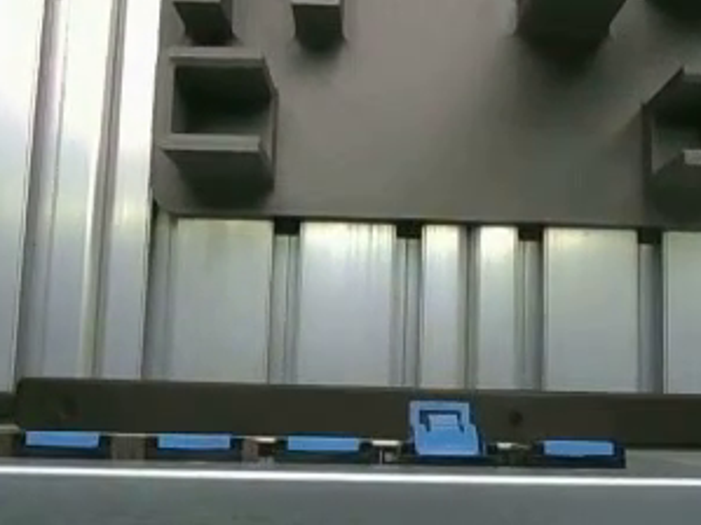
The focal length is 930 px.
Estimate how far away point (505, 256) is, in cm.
30.5
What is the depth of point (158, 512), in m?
0.123
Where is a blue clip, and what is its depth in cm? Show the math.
Pixel: (444, 432)
Endpoints: (411, 430), (477, 430)
Span in the image = 477 - 411 = 66 px
Real span ≈ 1.2 cm
Distance = focal length · real span / span in the image = 930 · 1.2 / 66 = 16.9 cm
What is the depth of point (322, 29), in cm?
30.0
